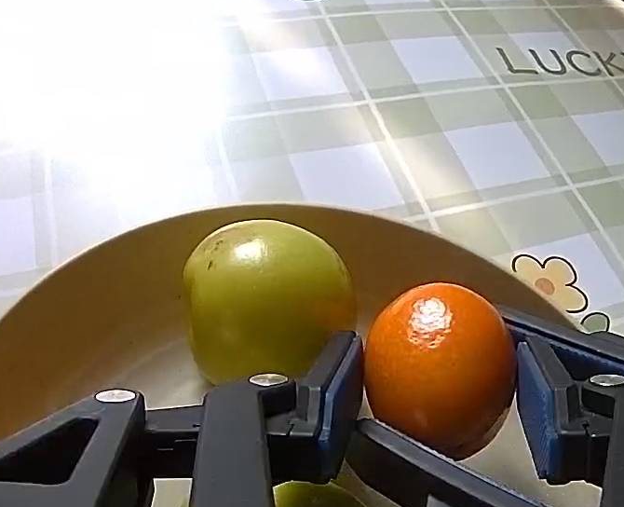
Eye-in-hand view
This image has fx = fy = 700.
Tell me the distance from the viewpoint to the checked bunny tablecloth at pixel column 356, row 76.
The camera is 29.0 centimeters from the checked bunny tablecloth at pixel column 356, row 76.

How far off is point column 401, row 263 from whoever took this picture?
Estimated at 20.6 centimeters.

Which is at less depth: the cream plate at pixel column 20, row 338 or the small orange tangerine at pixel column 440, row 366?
It's the small orange tangerine.

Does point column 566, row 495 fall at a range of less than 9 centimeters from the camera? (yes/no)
no

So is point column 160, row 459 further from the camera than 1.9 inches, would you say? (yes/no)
yes

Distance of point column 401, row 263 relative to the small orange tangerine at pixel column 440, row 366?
It comes to 6.8 centimeters.

